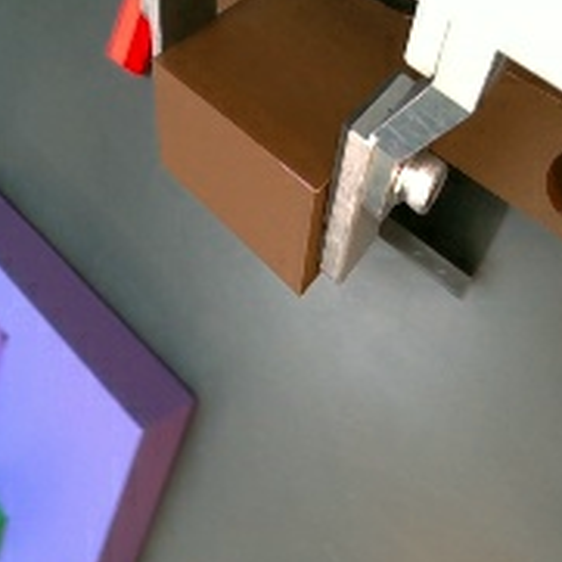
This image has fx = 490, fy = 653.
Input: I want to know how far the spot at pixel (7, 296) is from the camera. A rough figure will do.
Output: About 10 in
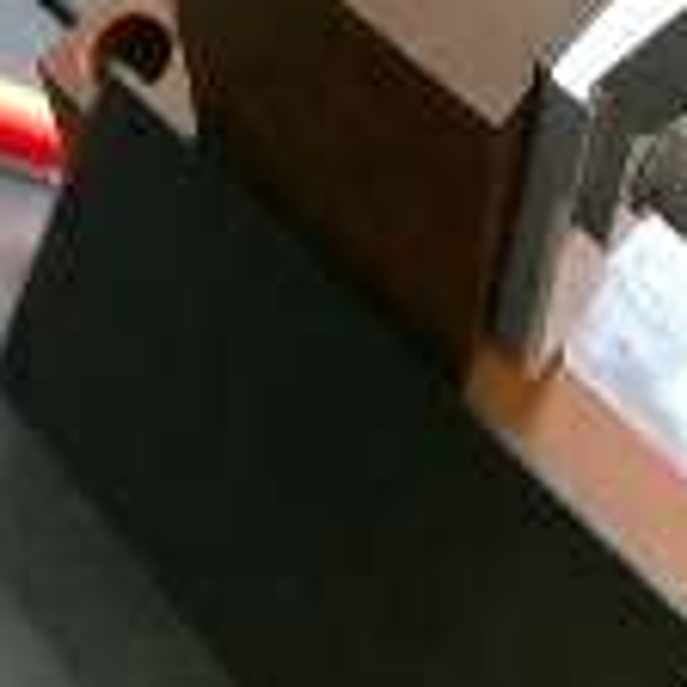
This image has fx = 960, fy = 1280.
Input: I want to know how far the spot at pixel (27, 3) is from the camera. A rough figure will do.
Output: About 19 in
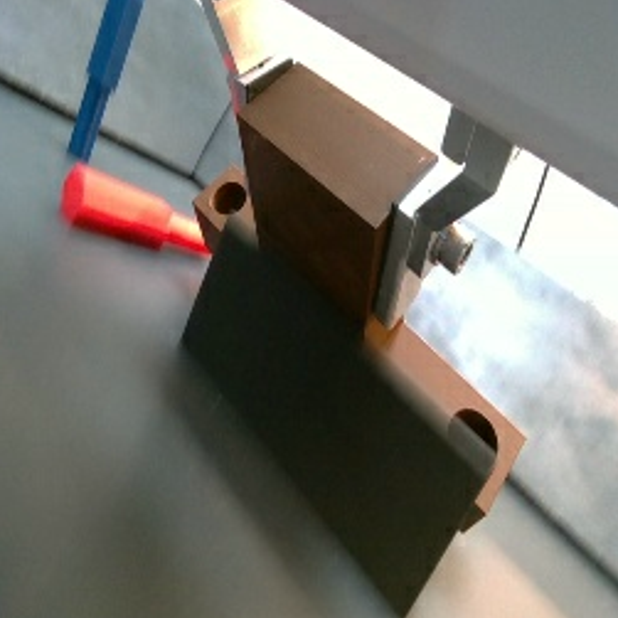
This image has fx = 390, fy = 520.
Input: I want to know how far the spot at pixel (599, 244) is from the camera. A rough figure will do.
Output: About 18 in
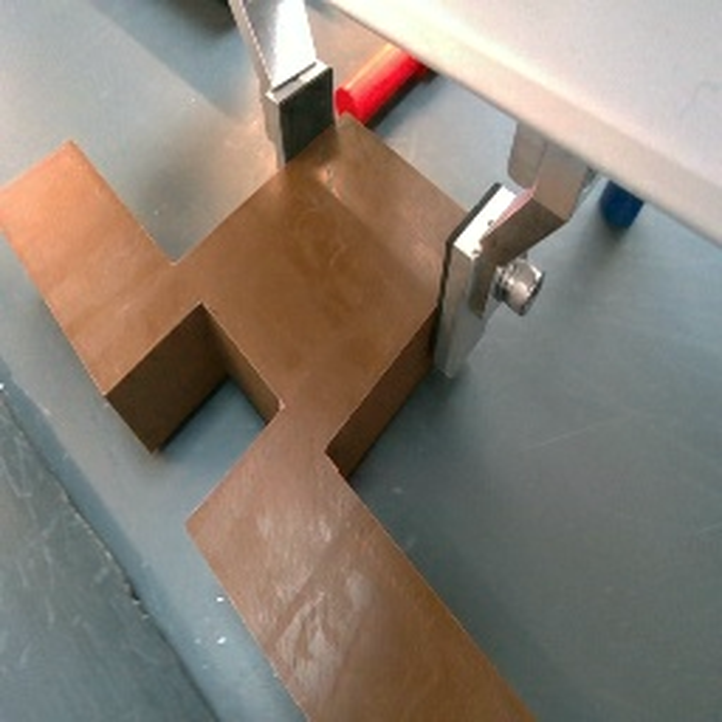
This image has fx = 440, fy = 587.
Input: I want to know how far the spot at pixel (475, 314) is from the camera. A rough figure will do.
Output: About 5 in
